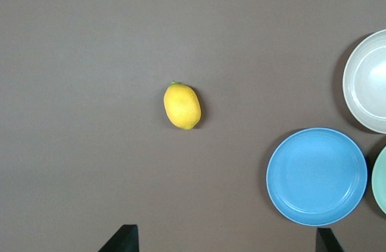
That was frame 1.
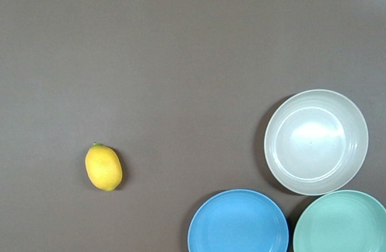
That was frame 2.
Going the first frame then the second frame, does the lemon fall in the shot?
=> Yes.
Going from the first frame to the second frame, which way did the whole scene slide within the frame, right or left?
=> Left.
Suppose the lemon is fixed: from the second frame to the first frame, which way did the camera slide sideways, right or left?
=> Left.
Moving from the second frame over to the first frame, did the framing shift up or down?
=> Down.
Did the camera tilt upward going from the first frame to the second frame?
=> Yes.
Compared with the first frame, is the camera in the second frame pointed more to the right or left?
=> Right.
